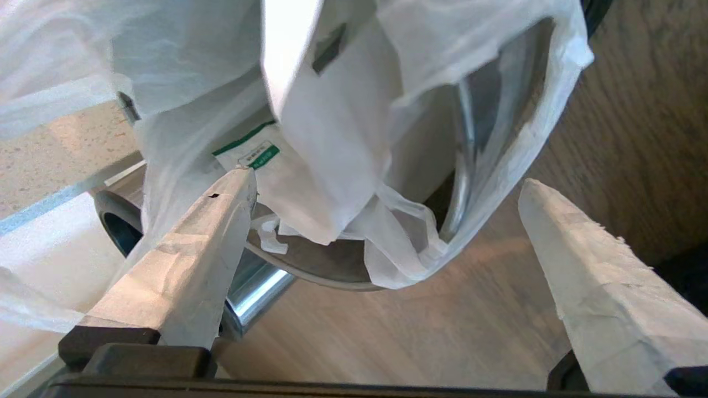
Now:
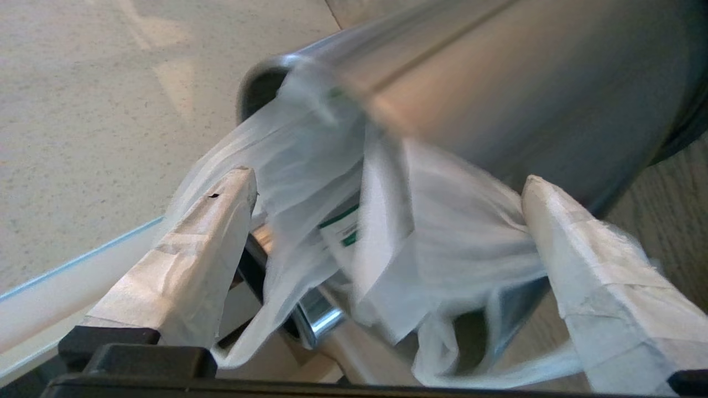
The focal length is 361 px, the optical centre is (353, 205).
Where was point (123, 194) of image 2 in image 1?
out of view
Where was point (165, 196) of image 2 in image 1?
[16, 199]
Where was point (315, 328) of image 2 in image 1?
[240, 312]
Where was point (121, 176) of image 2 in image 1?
out of view
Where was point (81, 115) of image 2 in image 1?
out of view
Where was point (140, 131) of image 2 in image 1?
out of view
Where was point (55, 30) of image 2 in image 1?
out of view
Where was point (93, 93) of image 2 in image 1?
out of view
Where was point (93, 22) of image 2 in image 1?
out of view
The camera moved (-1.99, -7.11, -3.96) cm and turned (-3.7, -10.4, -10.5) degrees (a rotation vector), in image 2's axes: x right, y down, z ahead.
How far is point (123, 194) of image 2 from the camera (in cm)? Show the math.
Match in image 1: out of view, so can't triangulate
Estimated depth ≈ 40.7 cm
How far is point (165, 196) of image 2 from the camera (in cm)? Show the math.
Match in image 1: (16, 199)
Lens distortion: small
With the camera's turn undone = (16, 199) rotated by (3.7, 10.4, 10.5) degrees = (127, 130)
Disparity in y = 130 - 196 = -66 px
Pixels from centre = 130 - 205 = -75 px
Depth = (focal length * move down - pixels from centre * move ahead) / disparity = (361 * (-7.11) - (-75) * (-3.96)) / (-66) = (-2566.71 - 297) / (-66) = -2863.71 / (-66) = 43.4 cm
